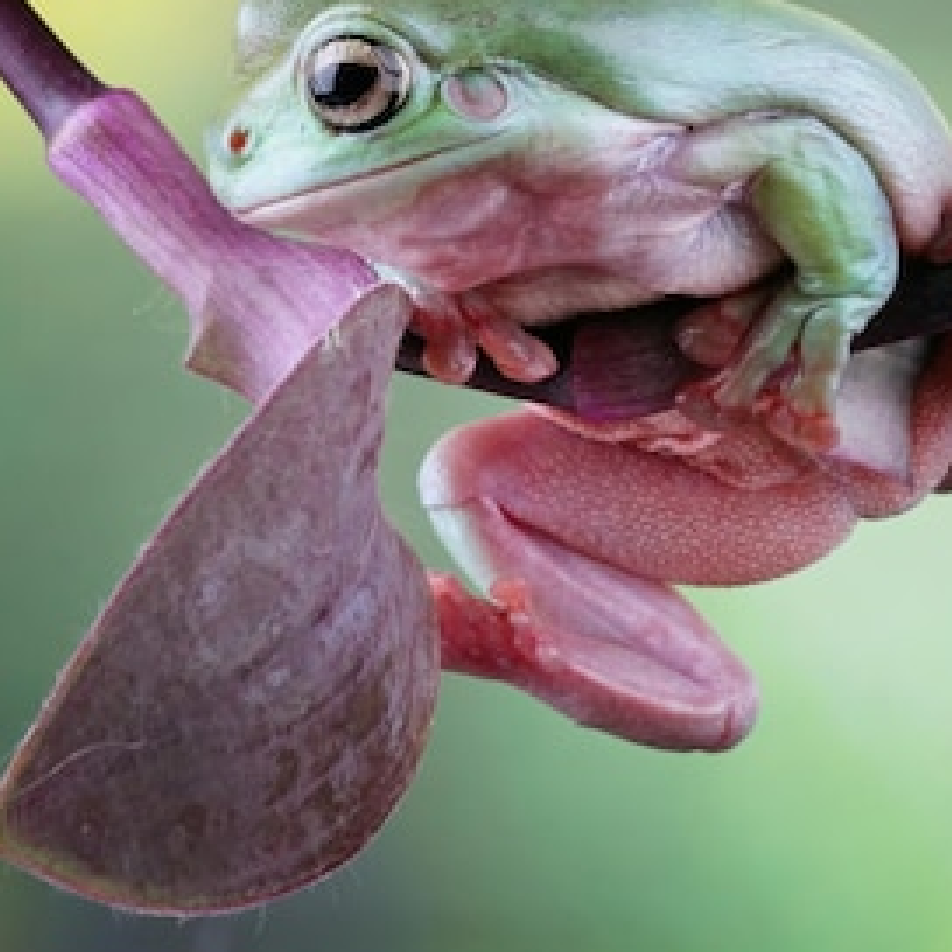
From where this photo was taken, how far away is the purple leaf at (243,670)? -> 20.8 cm
